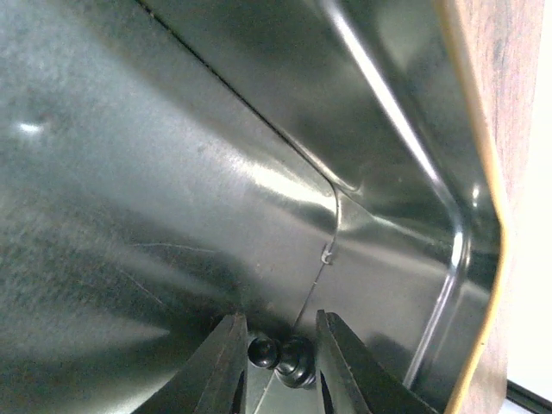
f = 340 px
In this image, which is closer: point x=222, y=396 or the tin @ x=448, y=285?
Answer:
Point x=222, y=396.
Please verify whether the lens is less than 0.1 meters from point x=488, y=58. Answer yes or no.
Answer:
No.
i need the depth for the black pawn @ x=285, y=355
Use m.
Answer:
0.100 meters.
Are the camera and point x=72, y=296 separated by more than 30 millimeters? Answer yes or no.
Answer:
Yes.
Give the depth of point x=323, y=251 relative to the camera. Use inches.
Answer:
4.9 inches.
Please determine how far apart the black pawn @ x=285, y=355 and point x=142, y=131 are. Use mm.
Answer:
73 millimeters.
